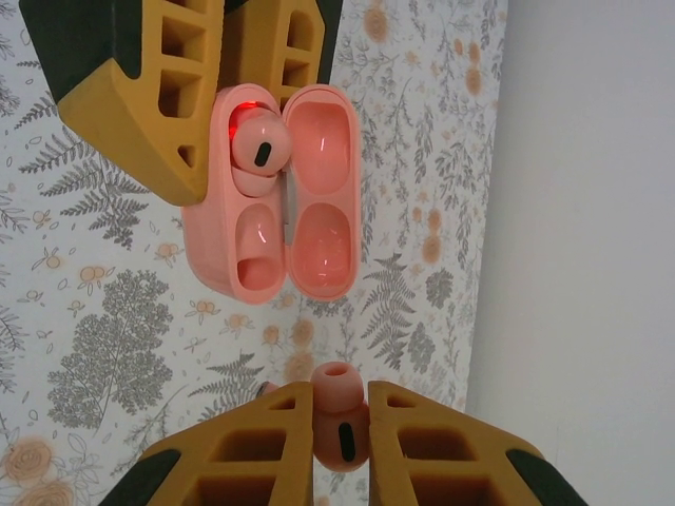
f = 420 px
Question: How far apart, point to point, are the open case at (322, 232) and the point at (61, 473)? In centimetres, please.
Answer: roughly 33 cm

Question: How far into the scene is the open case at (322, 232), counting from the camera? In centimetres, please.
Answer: roughly 12 cm

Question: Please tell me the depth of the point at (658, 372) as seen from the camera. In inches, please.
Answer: roughly 20 in

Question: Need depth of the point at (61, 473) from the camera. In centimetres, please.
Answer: roughly 32 cm

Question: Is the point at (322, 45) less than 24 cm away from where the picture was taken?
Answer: yes

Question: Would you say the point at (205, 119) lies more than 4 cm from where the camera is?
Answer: yes

